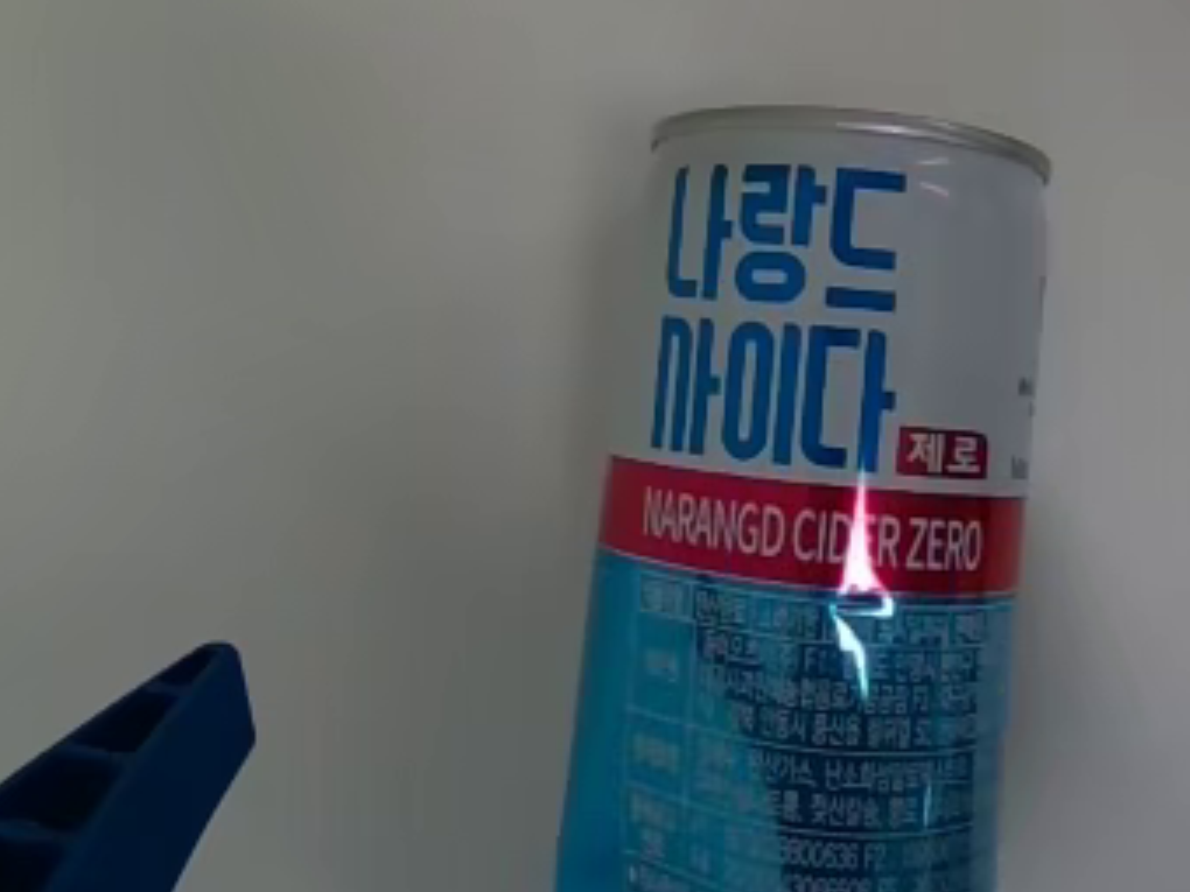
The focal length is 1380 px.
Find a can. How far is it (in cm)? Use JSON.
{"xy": [810, 715], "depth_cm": 14.9}
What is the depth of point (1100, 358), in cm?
19.8
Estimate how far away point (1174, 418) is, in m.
0.197
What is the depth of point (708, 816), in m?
0.152
